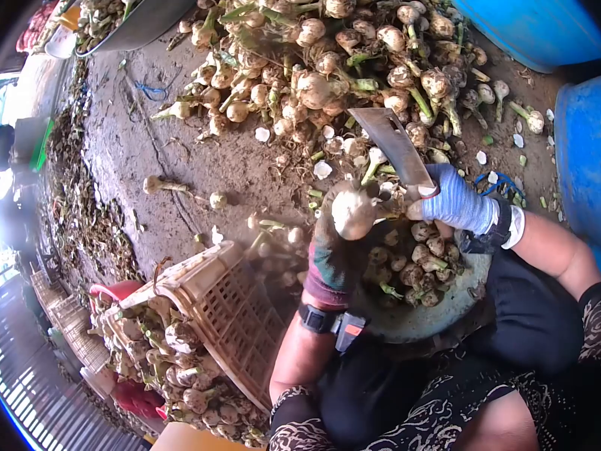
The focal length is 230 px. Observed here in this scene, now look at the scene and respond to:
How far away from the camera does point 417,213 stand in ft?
0.820

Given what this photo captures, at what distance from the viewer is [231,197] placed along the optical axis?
0.554 meters

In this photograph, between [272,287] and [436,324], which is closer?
[436,324]

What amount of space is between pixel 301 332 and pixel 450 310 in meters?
0.387

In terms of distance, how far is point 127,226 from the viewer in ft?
2.088

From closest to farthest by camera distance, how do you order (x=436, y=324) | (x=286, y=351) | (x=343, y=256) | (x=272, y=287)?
(x=343, y=256)
(x=286, y=351)
(x=436, y=324)
(x=272, y=287)

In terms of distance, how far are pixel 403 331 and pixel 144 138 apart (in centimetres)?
88.4

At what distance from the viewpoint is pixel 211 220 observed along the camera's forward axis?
581 millimetres

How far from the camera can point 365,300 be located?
1.646ft

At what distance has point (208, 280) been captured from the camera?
0.414 meters

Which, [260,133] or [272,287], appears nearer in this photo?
[260,133]

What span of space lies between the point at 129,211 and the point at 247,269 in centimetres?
47.0

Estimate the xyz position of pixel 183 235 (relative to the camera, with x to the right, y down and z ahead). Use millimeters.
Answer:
(-337, 28, 604)

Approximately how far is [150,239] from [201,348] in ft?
1.436

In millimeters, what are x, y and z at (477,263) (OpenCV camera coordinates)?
(384, 82, 387)

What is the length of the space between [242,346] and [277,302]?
0.591 ft

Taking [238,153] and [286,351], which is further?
[238,153]

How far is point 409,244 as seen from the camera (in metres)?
0.479

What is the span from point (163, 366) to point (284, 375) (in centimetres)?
28.7

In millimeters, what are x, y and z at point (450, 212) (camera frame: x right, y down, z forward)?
(172, -16, 223)

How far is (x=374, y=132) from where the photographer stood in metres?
0.213

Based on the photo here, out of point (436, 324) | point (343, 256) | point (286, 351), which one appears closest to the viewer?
point (343, 256)

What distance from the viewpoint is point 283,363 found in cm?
30.2
